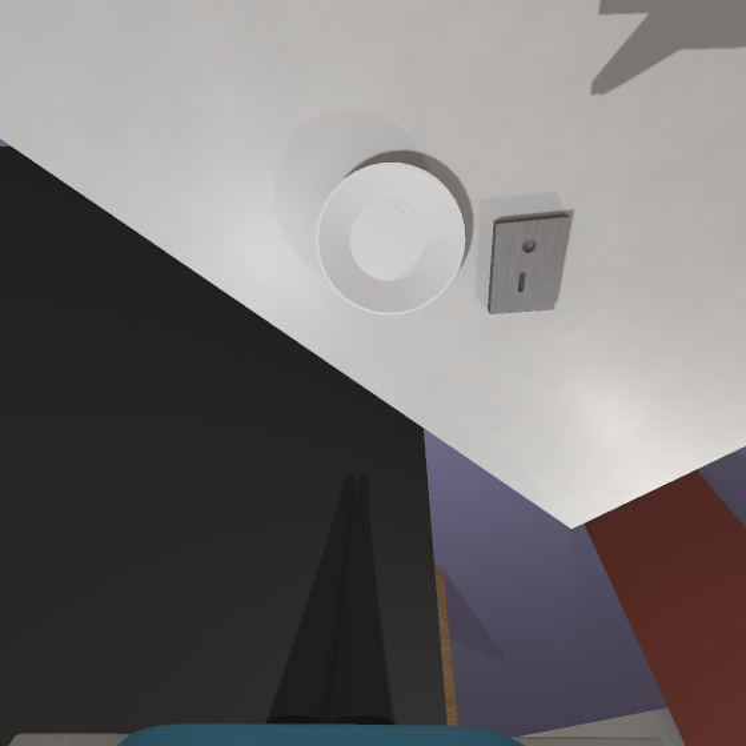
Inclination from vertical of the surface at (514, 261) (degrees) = 90 deg
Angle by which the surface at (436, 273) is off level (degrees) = 33 deg
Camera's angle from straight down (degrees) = 35 deg
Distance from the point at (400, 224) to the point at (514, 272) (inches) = 5 in
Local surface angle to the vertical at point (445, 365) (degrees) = 90 deg
